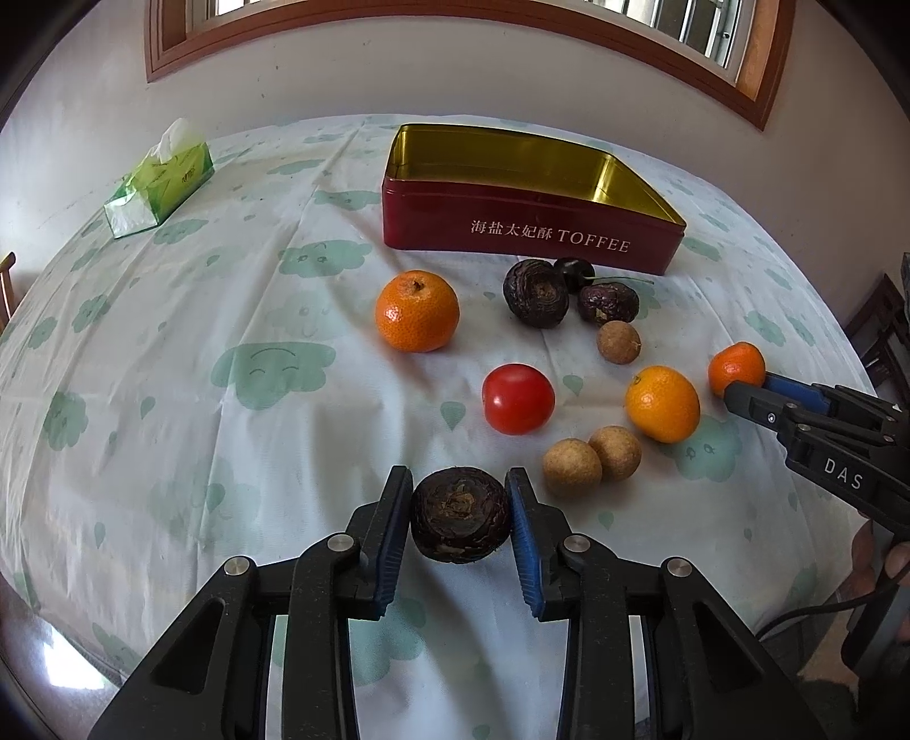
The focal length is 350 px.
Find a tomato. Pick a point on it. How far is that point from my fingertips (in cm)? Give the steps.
Where the fingertips would meet: at (457, 476), depth: about 13.1 cm
Tomato: at (518, 399), depth: about 13.7 cm
Forward = object depth - fingertip depth = 13.7 - 13.1 = 0.6 cm
Right of the fingertips: about 2.4 cm
Down from the fingertips: about -2.9 cm
Straight-line distance = sqrt(forward^2 + right^2 + down^2) = sqrt(0.6^2 + 2.4^2 + (-2.9)^2) = 3.8 cm
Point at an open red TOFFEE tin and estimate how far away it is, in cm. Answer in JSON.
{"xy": [512, 228], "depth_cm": 21.3}
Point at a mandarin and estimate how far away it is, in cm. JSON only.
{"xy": [417, 311], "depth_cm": 15.3}
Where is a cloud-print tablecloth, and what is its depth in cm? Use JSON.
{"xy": [228, 427], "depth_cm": 13.9}
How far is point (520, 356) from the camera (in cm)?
17.9
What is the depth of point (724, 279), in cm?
27.4
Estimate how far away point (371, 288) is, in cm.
19.8
